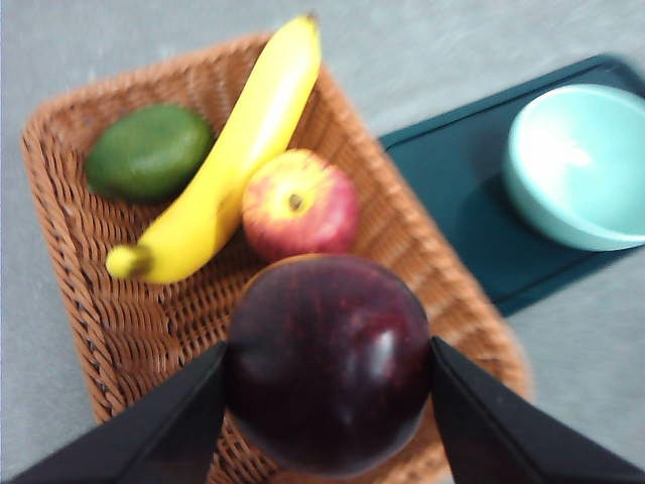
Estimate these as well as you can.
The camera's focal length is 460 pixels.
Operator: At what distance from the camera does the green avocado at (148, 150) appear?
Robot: 284 millimetres
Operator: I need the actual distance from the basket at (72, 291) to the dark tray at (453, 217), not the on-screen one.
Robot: 251 millimetres
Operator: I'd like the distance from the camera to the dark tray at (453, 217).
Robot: 340 millimetres
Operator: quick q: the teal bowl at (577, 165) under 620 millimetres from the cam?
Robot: Yes
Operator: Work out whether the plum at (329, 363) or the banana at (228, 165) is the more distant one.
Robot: The banana
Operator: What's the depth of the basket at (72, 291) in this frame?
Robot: 241 millimetres
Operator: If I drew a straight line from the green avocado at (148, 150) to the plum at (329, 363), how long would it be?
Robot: 231 millimetres
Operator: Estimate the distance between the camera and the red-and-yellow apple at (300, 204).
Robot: 255 millimetres
